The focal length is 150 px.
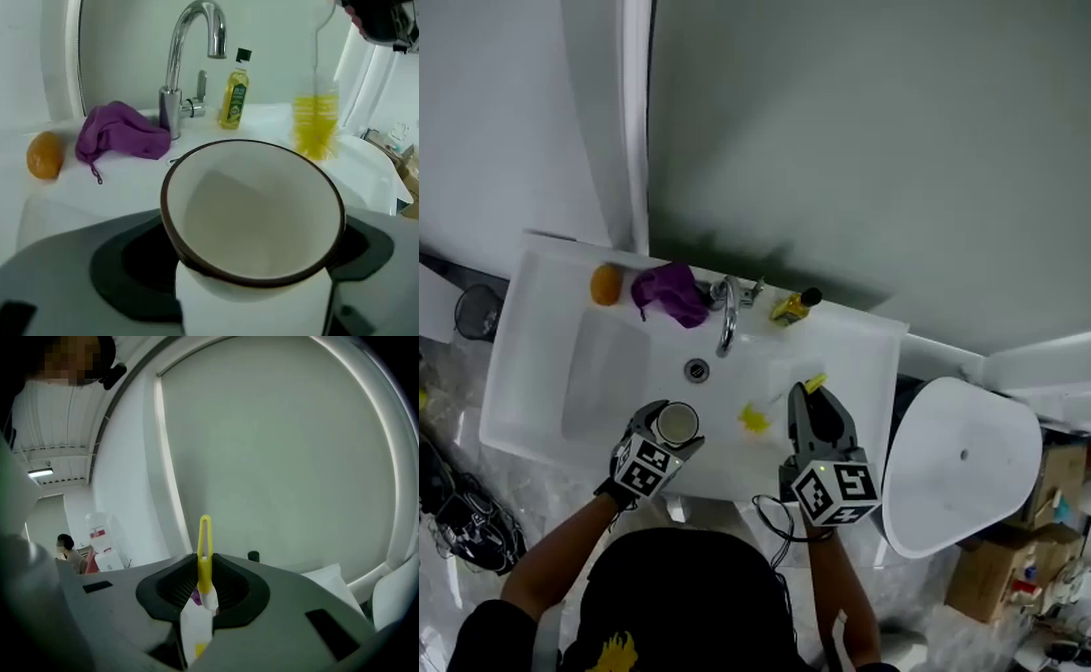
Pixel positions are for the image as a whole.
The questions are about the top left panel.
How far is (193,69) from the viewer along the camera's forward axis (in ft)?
1.428

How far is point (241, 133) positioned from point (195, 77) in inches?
10.11

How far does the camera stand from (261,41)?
441 millimetres

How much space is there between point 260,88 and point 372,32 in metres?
0.566

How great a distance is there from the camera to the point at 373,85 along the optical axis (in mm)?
1046

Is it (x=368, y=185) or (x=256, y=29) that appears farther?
(x=256, y=29)

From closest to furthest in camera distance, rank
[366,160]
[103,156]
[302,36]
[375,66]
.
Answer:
[103,156], [366,160], [302,36], [375,66]

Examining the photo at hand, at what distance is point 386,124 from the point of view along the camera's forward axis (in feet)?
6.296

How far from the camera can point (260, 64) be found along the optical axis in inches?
20.06

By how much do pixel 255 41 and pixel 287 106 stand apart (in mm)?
297

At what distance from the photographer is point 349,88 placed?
76.8 cm

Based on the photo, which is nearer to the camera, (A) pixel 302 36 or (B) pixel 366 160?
(B) pixel 366 160

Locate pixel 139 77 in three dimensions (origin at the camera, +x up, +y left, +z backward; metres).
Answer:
(0.254, 0.220, -0.392)

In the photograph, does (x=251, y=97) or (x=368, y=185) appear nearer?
(x=368, y=185)

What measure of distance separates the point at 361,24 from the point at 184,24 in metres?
0.249

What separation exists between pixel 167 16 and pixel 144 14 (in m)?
0.065

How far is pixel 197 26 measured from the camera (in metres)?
0.345

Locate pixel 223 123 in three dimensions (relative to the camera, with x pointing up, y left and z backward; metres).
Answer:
(0.115, -0.034, -0.381)

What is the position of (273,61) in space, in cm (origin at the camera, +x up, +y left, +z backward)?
(46.7, -26.4, -51.8)

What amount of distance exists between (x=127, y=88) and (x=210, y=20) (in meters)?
0.377

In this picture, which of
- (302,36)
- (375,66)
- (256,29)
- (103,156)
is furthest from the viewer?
(375,66)

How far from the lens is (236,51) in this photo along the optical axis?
17.38 inches

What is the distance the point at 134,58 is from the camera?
35.3cm
